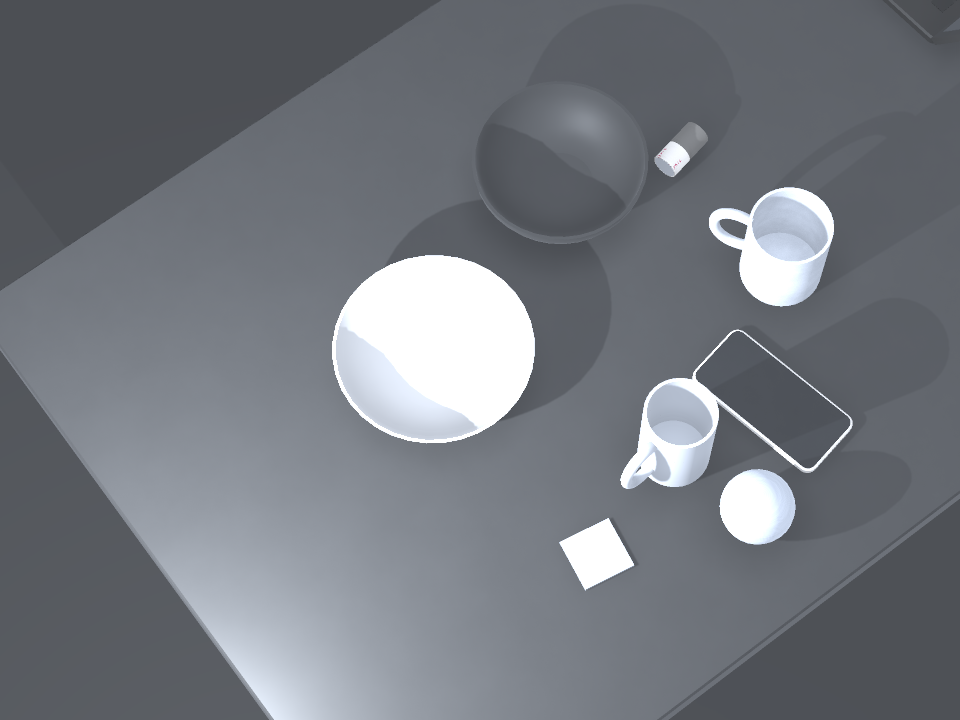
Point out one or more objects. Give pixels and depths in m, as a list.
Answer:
- mug [780, 244]: 2.210 m

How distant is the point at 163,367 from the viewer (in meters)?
2.177

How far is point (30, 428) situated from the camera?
2971mm

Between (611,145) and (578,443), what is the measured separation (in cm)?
29.8

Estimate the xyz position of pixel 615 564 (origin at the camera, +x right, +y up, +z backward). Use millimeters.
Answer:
(121, -183, -2097)

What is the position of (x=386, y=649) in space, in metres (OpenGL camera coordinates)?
(-0.083, -0.256, -2.074)

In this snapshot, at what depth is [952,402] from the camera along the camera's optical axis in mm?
2153

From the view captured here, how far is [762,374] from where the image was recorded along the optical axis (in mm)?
2157

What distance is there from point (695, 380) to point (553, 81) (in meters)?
0.317

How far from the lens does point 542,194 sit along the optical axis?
7.325 feet

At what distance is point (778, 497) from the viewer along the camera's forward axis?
2055 mm

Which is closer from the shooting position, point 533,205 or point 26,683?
point 533,205

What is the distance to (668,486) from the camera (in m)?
2.127

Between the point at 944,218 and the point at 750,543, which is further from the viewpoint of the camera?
the point at 944,218

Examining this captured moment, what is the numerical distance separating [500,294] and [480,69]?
0.263 meters

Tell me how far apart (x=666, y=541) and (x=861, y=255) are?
0.340 meters

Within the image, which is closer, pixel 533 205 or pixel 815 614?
pixel 533 205

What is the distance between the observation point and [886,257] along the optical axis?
220.8 cm
